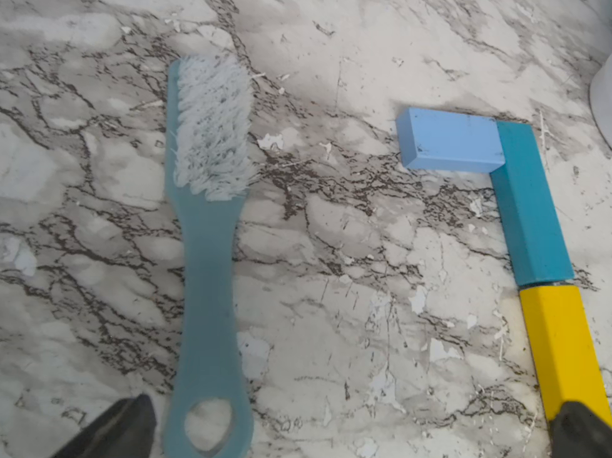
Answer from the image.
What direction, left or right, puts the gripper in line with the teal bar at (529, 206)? Looks like right.
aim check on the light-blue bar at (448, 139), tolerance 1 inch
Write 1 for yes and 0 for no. 0
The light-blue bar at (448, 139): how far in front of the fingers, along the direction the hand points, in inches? Still 6.1 inches.
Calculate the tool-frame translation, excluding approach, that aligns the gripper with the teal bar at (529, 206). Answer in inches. Go 4.1 inches right and 1.3 inches down.
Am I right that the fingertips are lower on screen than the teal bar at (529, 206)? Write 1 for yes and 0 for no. 1.
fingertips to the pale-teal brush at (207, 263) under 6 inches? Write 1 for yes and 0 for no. 1
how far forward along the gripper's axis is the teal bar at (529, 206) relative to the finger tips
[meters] Still 0.143 meters.
